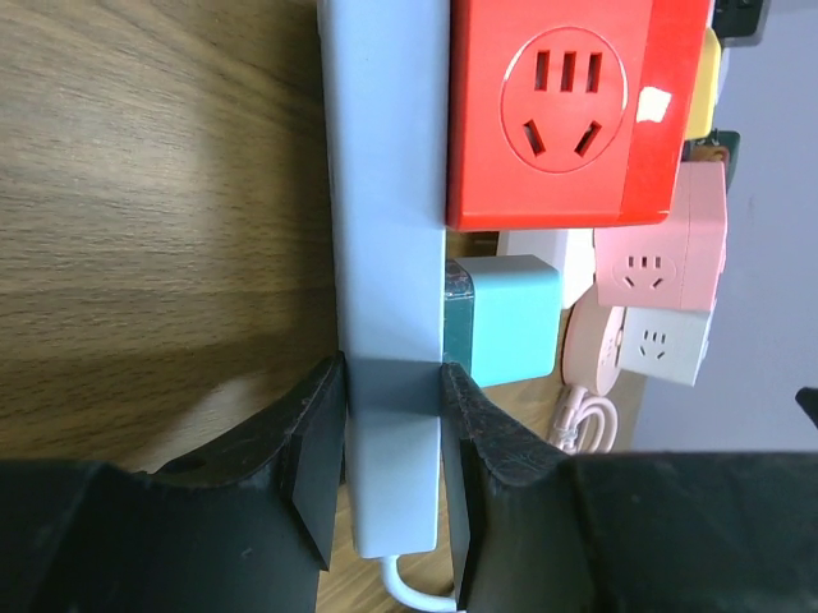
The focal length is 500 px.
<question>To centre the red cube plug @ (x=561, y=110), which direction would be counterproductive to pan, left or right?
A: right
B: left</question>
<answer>B</answer>
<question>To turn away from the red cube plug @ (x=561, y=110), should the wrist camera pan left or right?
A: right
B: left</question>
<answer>B</answer>
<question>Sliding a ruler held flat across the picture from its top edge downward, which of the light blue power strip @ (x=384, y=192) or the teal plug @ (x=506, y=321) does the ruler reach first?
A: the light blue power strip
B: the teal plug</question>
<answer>A</answer>
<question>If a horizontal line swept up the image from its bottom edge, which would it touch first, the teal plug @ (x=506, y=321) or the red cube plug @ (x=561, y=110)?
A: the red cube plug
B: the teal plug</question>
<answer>B</answer>
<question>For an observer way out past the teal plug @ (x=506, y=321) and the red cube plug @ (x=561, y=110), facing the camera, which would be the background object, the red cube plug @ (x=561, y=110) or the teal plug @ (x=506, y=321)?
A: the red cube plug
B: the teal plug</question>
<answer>A</answer>
